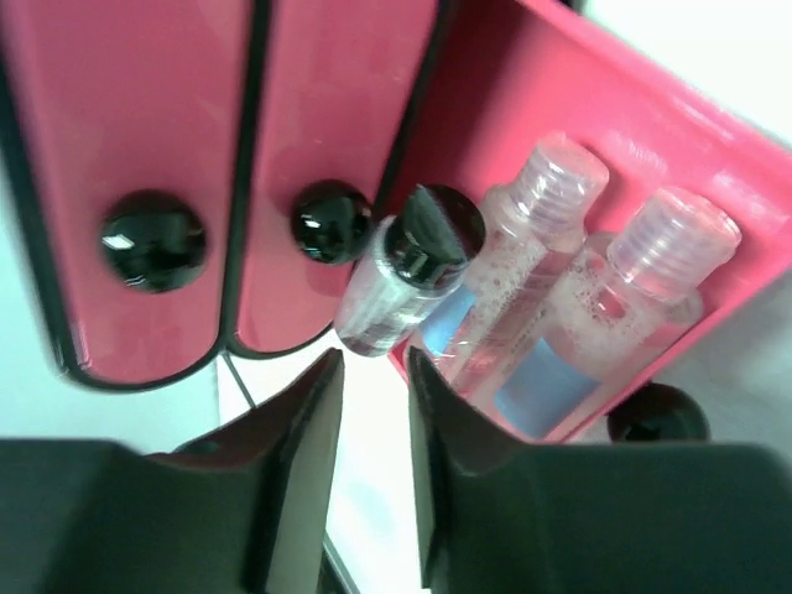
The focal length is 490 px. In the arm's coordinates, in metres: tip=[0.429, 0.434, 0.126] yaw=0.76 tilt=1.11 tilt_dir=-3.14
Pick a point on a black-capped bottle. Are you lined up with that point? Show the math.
Black-capped bottle: pixel (402, 279)
Spot straight below the gripper: (505, 330)
Error right in the image: about -0.009 m
Error up in the image: about 0.022 m
Image right, in the arm's axes = (cos(yaw), sin(yaw)) = (cos(0.76), sin(0.76)) = (0.725, 0.689)
Image up, in the arm's axes = (-sin(yaw), cos(yaw)) = (-0.689, 0.725)
Move = error right * image right + error up * image up = -0.009 * (0.725, 0.689) + 0.022 * (-0.689, 0.725) = (-0.022, 0.010) m
Target = tip + move = (0.429, 0.434) + (-0.022, 0.010) = (0.407, 0.444) m
Distance to move = sqrt((-0.022)^2 + 0.010^2) = 0.024 m
Lined up (within 0.02 m)? 0.024 >= 0.02, so no
